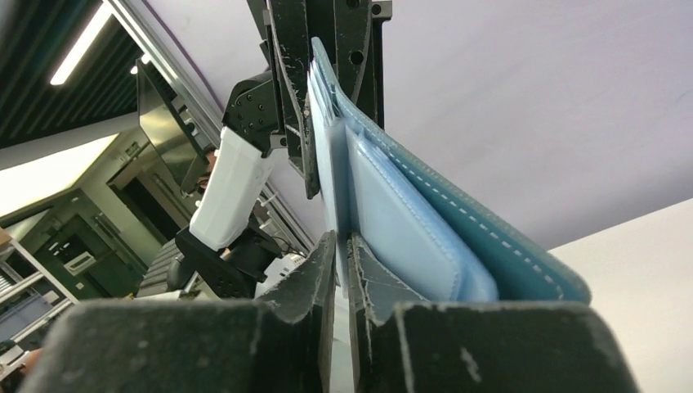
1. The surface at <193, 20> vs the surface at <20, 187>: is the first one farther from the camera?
no
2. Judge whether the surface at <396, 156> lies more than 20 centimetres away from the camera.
no
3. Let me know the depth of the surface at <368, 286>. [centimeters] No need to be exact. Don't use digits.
nine centimetres
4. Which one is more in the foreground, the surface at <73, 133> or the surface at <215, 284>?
the surface at <215, 284>
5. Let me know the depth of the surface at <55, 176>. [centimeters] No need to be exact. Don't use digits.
four hundred two centimetres
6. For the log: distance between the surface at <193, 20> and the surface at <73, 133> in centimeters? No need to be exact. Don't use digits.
four hundred eleven centimetres
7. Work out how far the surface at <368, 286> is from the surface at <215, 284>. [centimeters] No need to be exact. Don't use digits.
forty-four centimetres
